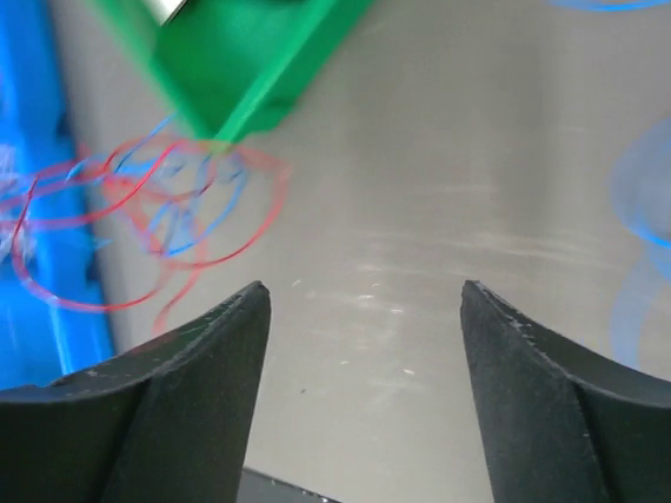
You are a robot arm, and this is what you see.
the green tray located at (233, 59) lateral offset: Left 106 mm
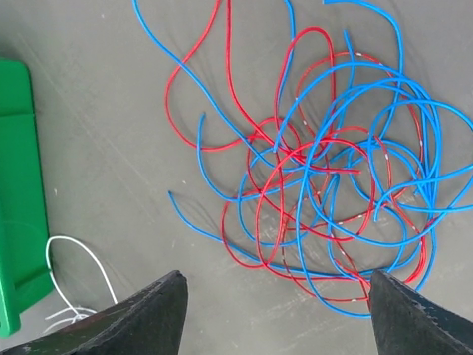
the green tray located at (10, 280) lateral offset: Left 232 mm
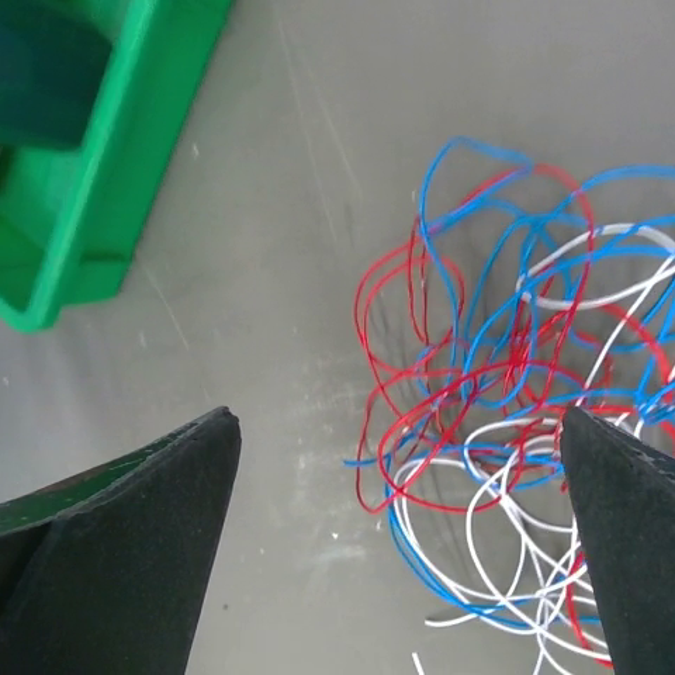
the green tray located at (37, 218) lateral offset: Left 249 mm
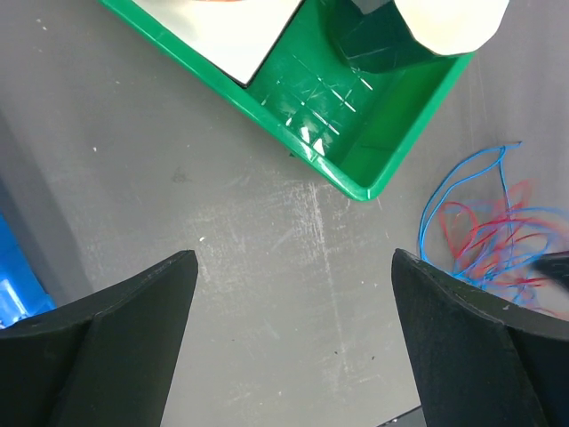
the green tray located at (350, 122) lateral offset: Right 53 mm
